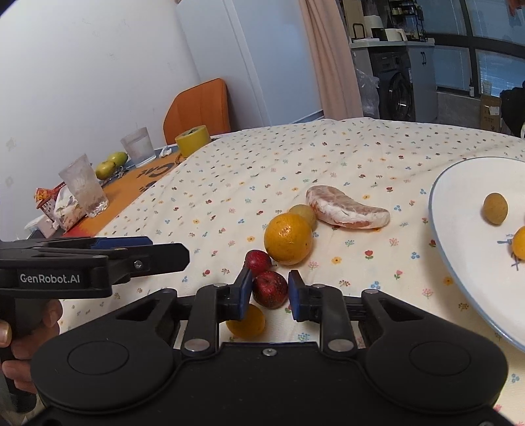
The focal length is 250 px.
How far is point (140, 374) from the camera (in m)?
0.04
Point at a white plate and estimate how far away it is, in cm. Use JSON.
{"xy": [474, 249], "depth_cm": 13.6}
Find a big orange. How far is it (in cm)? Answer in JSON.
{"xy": [288, 238], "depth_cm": 17.6}
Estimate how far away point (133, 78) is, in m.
1.00
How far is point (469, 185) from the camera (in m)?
0.16
